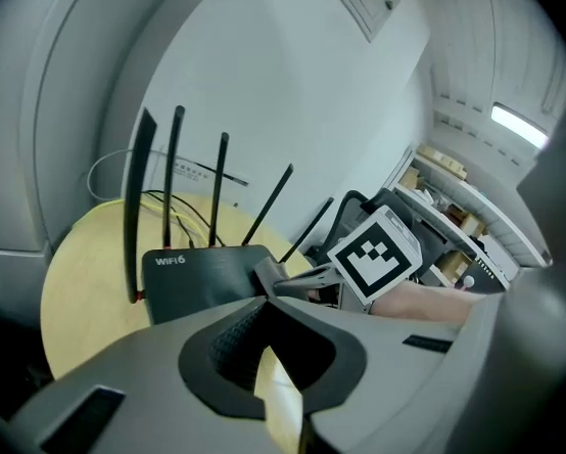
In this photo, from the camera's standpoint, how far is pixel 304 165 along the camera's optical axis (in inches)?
24.90

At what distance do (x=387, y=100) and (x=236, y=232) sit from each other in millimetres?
1021

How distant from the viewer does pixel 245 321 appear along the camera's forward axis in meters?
0.073

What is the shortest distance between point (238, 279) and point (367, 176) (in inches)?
46.35

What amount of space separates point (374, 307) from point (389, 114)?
107.1 cm

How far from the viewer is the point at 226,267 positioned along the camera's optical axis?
0.781ft

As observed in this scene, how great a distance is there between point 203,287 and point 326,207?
0.252 meters

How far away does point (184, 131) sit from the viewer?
33.5 centimetres

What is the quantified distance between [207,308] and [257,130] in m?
0.498

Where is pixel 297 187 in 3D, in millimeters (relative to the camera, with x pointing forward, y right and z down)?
(696, 69, -181)

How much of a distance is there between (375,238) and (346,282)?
0.164 feet

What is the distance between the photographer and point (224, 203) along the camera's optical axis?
0.496 m

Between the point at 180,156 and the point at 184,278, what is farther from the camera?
the point at 180,156

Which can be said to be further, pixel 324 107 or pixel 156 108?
pixel 324 107

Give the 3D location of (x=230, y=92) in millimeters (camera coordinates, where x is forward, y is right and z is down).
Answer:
(327, -140, -375)

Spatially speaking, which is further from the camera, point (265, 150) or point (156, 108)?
point (265, 150)

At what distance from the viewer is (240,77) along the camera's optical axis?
12.20 inches

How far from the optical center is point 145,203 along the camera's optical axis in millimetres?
250

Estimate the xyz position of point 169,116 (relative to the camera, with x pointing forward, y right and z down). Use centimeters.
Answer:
(28.7, -29.7, -29.4)

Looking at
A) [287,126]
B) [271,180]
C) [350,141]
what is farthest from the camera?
[350,141]

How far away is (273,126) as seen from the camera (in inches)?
18.03

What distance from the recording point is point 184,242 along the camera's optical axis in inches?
10.70

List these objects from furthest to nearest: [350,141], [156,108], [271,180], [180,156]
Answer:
[350,141] → [271,180] → [180,156] → [156,108]
